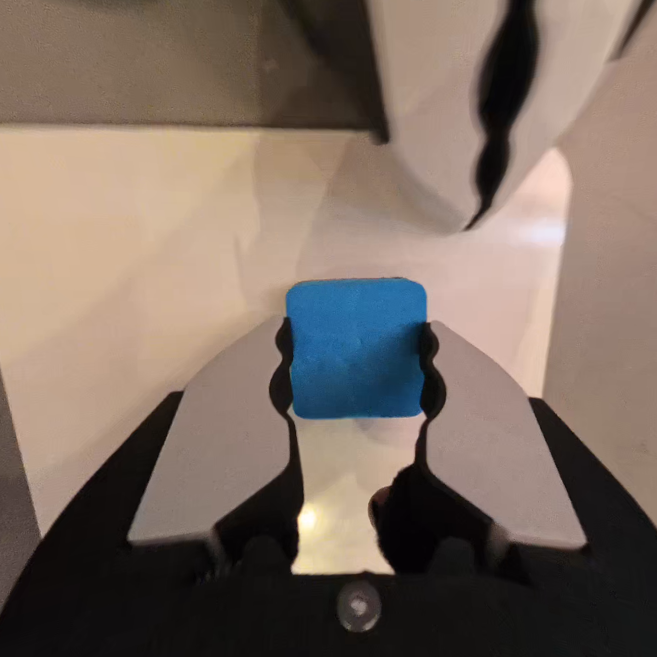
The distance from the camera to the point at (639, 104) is 12.8 cm.
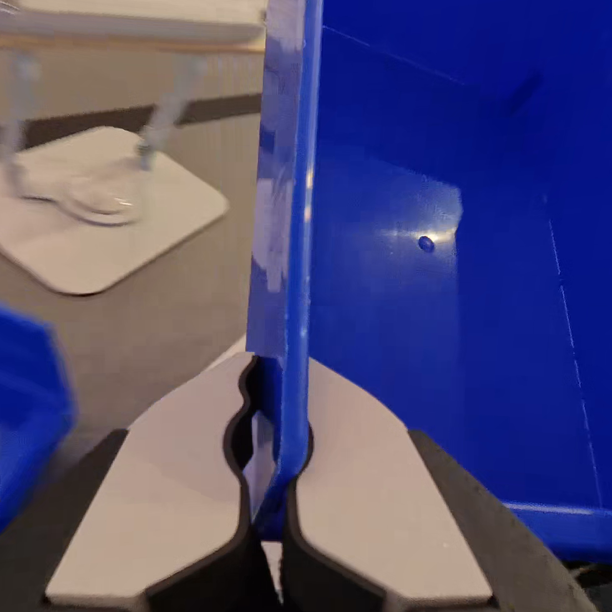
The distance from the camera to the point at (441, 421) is 20.4 cm.
